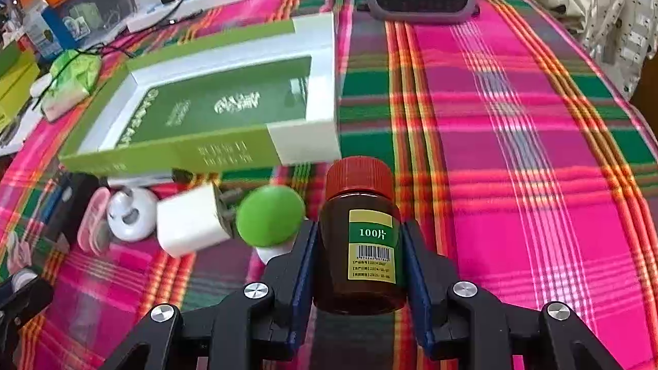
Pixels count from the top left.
Subtracting the camera distance of the green knob near column 271, row 213 from that of the brown pill bottle near column 359, row 261, is the result negative or positive?

Negative

Drag the plaid cloth near column 527, row 173 horizontally toward the nearest side edge of the frame. Which of its sides is at the back, right or left?

Left

In a top-to-bottom list of what's in the photo, would the red cap near column 353, row 173 be placed ahead of the brown pill bottle near column 359, row 261?

Yes

Cropping away the half of the image without the part of the plaid cloth near column 527, row 173, which half would be kept, left or right?

Right

